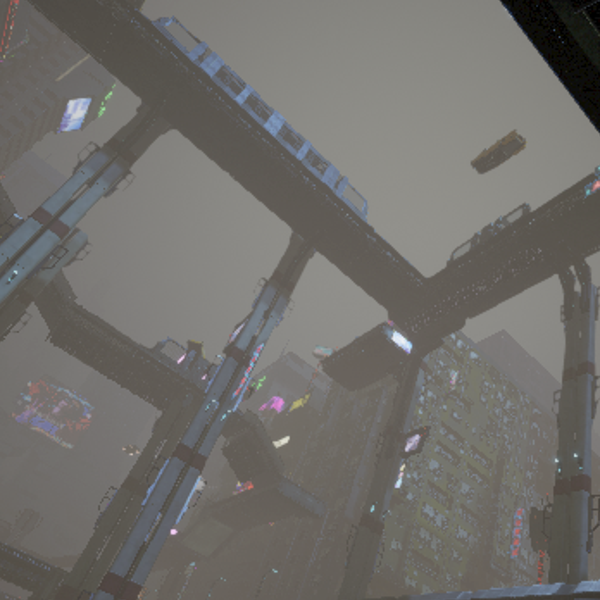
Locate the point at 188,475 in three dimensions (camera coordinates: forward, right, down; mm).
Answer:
(36206, -7274, 11753)

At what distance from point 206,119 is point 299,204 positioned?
9.34 metres

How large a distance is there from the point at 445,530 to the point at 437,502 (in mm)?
3436

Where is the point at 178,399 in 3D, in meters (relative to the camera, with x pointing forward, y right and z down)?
(54.00, -11.50, 9.89)

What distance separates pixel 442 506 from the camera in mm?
62705

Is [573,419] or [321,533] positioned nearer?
[573,419]

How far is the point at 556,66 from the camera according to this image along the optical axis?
7.81 meters

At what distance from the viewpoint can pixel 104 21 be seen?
145ft

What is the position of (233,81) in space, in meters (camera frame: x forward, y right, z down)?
(50.06, -5.06, -17.38)

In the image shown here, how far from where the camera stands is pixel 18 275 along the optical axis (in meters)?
36.7

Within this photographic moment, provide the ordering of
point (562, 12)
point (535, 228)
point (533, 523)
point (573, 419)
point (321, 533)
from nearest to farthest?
point (562, 12) < point (573, 419) < point (533, 523) < point (535, 228) < point (321, 533)

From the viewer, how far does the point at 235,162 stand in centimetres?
4821

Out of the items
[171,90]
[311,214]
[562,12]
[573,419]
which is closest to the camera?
[562,12]

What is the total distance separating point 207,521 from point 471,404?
38.8 metres

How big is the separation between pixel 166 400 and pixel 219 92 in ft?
87.4

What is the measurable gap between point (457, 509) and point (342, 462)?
15.8 m

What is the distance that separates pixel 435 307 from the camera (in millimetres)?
50115

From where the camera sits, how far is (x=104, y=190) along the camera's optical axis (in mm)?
43178

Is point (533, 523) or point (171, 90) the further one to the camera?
point (171, 90)

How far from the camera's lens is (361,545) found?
134 ft

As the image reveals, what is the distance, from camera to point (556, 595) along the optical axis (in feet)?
71.3

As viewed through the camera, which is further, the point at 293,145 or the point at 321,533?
the point at 321,533

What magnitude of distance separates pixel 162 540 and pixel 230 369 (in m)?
13.2
